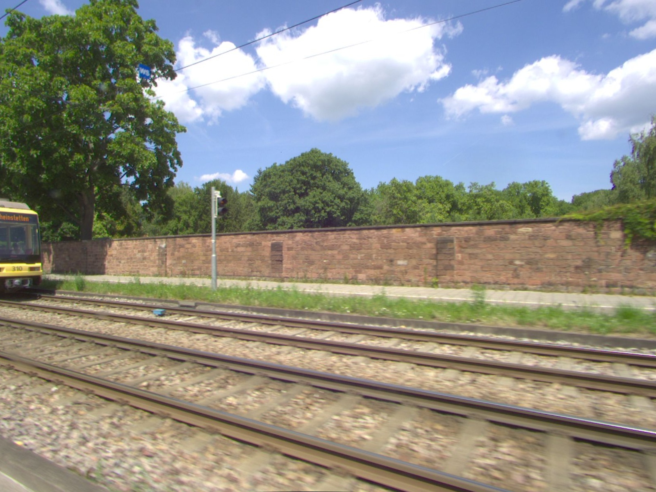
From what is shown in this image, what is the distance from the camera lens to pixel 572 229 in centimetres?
1201

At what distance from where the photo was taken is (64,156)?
20127 millimetres

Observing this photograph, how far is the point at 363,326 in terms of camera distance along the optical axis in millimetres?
8539

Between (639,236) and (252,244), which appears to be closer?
(639,236)

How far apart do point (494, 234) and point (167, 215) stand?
23.9m

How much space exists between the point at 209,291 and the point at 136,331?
3.74 m

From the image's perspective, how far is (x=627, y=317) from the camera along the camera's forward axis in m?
7.29

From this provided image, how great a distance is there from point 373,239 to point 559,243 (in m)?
5.77

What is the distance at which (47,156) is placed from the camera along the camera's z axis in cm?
1988

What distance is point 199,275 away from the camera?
1927 centimetres

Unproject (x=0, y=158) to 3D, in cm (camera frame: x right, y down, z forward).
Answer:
(-2074, -532, 2445)

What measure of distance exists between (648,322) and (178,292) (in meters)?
10.9

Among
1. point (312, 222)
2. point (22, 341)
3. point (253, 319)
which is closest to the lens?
point (22, 341)

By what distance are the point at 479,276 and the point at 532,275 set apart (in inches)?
58.3

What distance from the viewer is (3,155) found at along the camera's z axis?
66.0 ft

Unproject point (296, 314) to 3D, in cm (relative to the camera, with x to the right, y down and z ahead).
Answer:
(-75, 155, 945)

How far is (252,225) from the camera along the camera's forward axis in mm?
64862

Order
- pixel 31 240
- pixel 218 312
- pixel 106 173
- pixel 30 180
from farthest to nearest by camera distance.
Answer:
1. pixel 106 173
2. pixel 30 180
3. pixel 31 240
4. pixel 218 312

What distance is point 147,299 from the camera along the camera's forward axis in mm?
12081

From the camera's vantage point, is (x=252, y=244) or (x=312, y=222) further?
(x=312, y=222)

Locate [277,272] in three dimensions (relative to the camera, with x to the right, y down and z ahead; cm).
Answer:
(-215, 107, 1690)

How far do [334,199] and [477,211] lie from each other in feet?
77.0
